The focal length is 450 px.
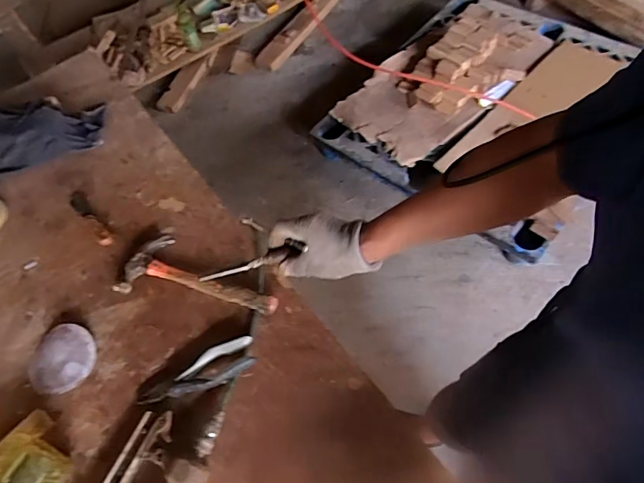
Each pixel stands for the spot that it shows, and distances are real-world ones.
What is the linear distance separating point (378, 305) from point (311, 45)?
140.8cm

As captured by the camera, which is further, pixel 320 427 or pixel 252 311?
pixel 252 311

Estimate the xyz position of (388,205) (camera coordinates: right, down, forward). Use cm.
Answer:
(25.8, -14.2, 175.7)

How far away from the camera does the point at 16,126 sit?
0.966 metres

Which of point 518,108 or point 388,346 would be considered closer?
point 388,346

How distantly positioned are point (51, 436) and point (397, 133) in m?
1.447

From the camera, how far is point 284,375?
714mm

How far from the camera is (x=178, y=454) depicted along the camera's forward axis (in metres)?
0.657

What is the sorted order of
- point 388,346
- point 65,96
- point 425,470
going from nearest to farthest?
1. point 425,470
2. point 65,96
3. point 388,346

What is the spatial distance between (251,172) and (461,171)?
1457 millimetres

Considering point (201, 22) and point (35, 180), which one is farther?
point (201, 22)

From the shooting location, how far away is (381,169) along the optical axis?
5.459ft

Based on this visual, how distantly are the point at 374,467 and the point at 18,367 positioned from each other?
62.0 centimetres

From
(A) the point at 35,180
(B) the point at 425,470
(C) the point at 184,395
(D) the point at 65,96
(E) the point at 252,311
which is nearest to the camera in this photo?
(B) the point at 425,470

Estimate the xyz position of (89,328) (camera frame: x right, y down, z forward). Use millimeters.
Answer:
(-409, 153, 793)

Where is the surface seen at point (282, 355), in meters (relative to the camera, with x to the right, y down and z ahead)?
(-0.064, 0.186, 0.737)

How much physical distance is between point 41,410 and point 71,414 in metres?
0.044

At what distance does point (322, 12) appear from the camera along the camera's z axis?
2329mm

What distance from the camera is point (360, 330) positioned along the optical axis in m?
1.485

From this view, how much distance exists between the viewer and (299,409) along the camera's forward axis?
0.669 m

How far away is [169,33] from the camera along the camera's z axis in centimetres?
207.8

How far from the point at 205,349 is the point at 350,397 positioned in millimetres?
254

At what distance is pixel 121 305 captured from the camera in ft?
2.662
